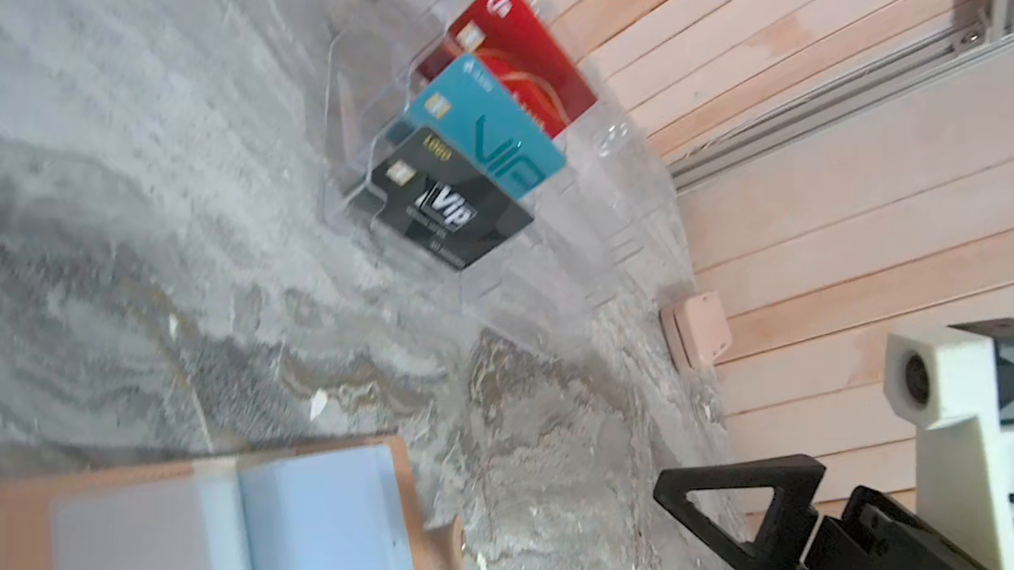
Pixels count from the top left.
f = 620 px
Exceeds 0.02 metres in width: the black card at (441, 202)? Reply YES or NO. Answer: YES.
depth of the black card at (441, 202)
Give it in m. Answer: Approx. 0.297 metres.
